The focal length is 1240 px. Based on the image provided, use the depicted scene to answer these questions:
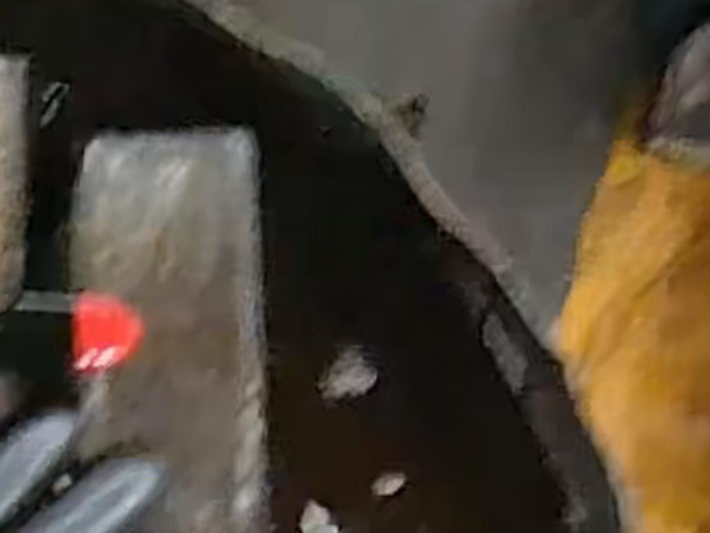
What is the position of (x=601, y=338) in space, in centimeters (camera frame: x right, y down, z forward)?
(16.3, 4.9, 86.3)

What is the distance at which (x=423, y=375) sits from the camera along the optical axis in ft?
1.755

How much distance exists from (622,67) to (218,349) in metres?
0.530

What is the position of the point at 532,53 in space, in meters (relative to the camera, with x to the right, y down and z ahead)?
(0.110, -0.134, 0.824)

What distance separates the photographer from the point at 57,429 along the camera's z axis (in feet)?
1.302

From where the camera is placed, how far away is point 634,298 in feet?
2.842

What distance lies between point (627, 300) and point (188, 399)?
0.521 m

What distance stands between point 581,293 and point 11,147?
53.2 centimetres

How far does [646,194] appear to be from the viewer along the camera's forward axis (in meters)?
0.862

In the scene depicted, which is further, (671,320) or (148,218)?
(671,320)

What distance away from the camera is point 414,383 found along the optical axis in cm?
53.6

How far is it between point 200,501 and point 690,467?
1.786 feet

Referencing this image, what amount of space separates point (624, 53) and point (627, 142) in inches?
2.27

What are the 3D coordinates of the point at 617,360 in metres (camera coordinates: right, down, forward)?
(0.174, 0.064, 0.865)

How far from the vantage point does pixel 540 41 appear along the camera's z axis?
2.714 feet

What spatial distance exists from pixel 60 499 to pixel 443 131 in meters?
0.485

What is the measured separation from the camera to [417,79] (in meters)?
0.819

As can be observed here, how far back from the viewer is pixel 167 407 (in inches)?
15.71

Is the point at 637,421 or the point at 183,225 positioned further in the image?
the point at 637,421

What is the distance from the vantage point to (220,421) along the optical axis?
0.404m
